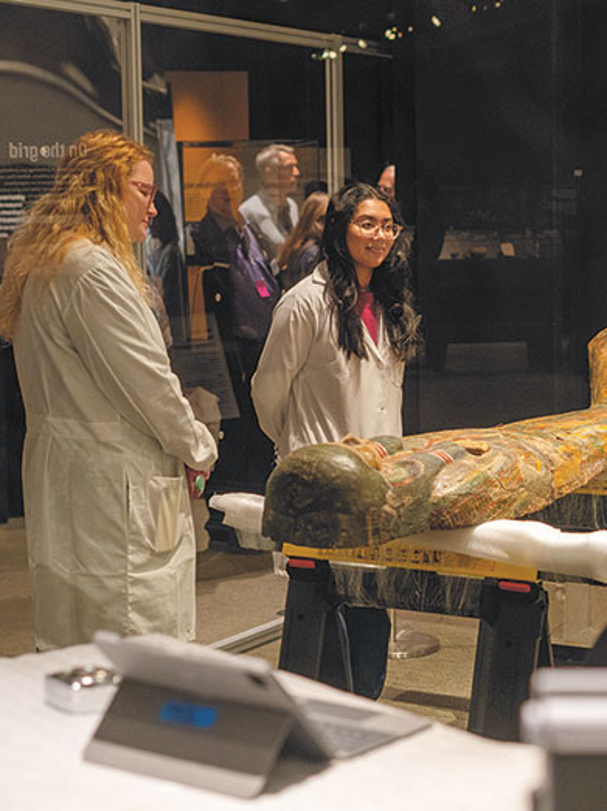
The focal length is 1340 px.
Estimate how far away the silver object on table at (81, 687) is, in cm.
194.1
